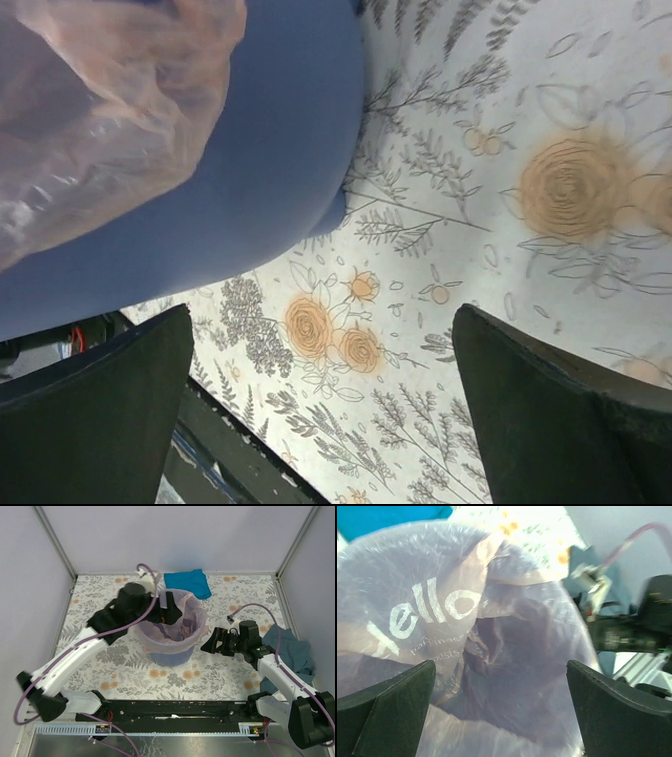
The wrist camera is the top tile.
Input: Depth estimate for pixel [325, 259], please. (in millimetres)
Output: It's roughly 276mm from the lens.
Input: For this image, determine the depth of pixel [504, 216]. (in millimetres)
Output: Roughly 206mm from the viewpoint.
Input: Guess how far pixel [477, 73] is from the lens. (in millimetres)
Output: About 206mm from the camera.
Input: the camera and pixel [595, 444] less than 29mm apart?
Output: No
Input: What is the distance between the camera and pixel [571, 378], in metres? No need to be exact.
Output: Around 0.08m.
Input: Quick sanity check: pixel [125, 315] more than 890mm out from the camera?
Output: No
